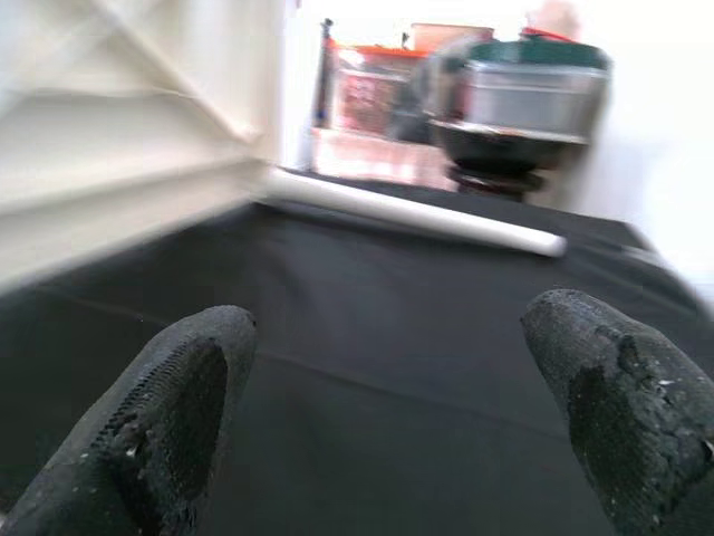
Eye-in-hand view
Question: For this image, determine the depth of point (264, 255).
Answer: around 0.502 meters

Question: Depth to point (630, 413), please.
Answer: around 0.065 meters

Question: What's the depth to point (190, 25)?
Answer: around 0.382 meters

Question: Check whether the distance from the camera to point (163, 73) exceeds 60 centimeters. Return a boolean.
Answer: false

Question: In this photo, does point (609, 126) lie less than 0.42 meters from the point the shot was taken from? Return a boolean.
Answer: false

